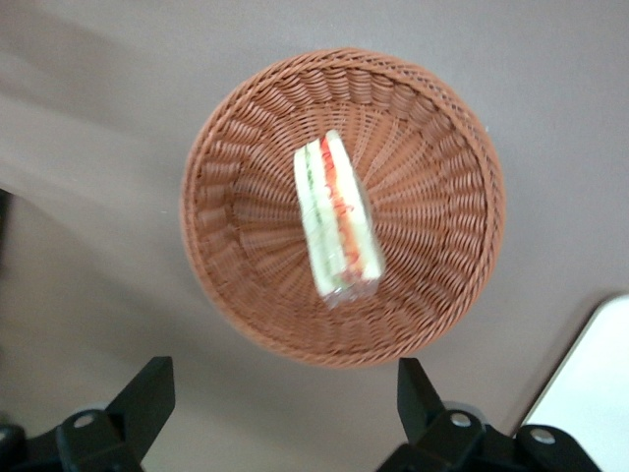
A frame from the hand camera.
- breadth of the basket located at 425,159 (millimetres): 288
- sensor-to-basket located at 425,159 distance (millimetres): 364
